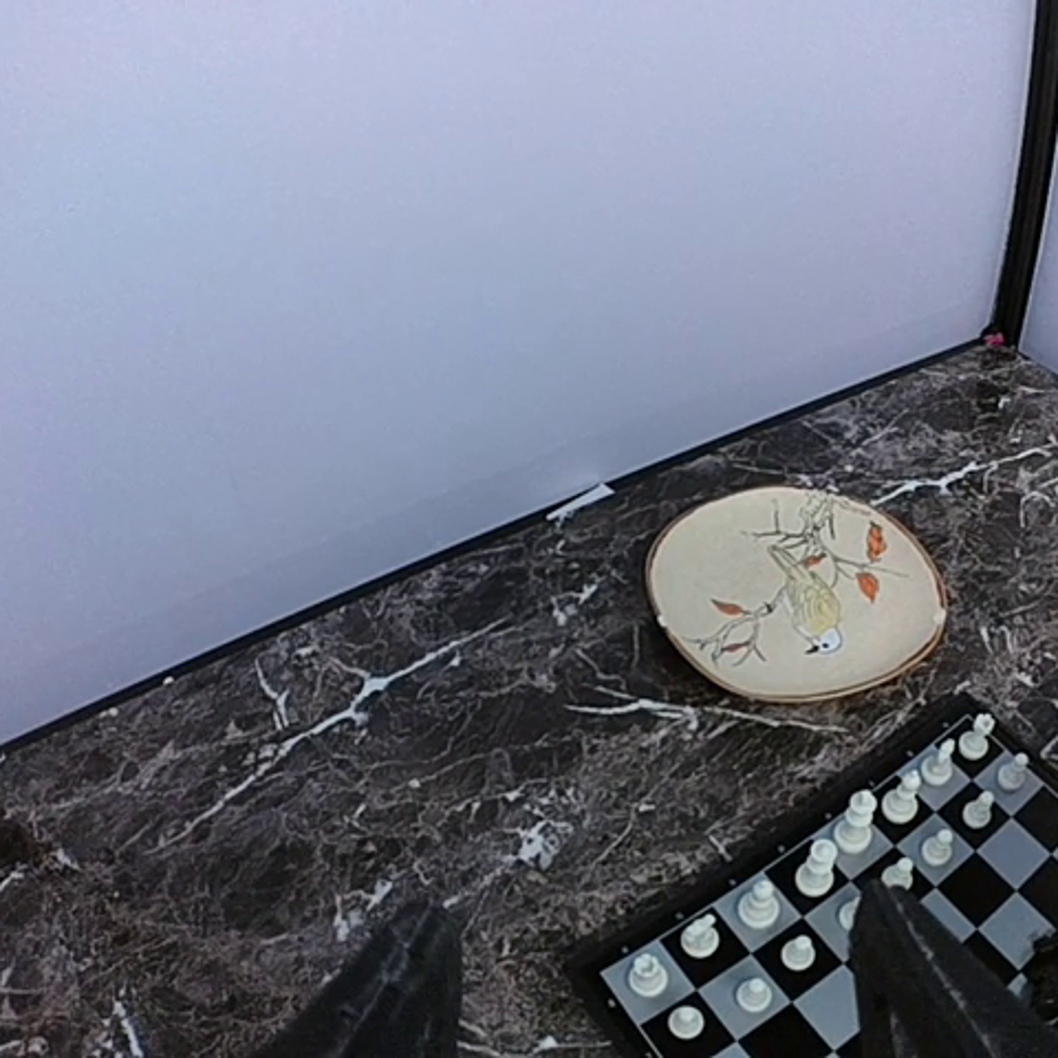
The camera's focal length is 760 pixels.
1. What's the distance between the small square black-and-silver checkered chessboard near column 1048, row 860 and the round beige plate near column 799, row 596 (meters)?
0.238 m.
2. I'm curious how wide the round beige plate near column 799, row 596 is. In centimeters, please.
19.7 cm.
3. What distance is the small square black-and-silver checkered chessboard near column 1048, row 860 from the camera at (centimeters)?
33.5 cm.
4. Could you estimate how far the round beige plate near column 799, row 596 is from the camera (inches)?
19.7 in.
